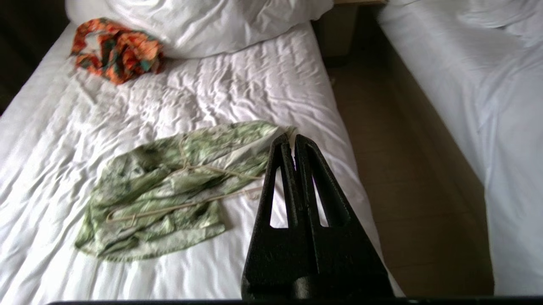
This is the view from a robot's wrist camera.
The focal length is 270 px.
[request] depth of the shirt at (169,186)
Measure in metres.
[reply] The camera is 0.677 m from the shirt at (169,186).
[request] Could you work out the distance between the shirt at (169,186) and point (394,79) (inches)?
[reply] It's about 66.5 in.
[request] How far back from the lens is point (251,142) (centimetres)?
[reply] Depth: 77.4 cm.
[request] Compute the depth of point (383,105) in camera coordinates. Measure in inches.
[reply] 70.6 in or so.
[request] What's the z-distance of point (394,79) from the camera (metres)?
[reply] 1.834 m or so.
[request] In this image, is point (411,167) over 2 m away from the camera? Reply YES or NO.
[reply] NO.
